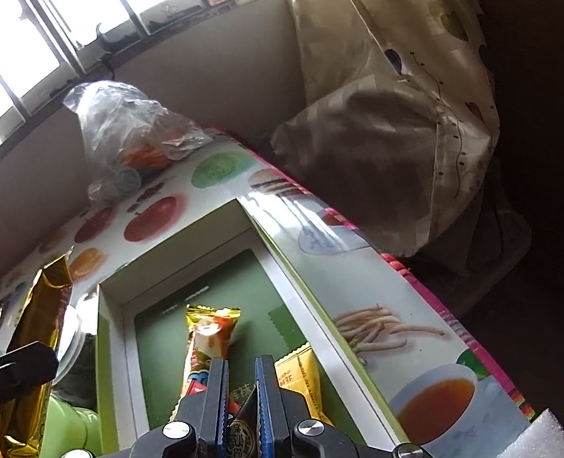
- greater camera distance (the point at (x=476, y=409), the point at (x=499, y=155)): point at (x=499, y=155)
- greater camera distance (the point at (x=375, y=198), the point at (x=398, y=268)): point at (x=375, y=198)
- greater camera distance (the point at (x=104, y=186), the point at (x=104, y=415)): point at (x=104, y=186)
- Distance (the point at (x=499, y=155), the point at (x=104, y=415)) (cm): 75.5
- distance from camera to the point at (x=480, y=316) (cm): 55.3
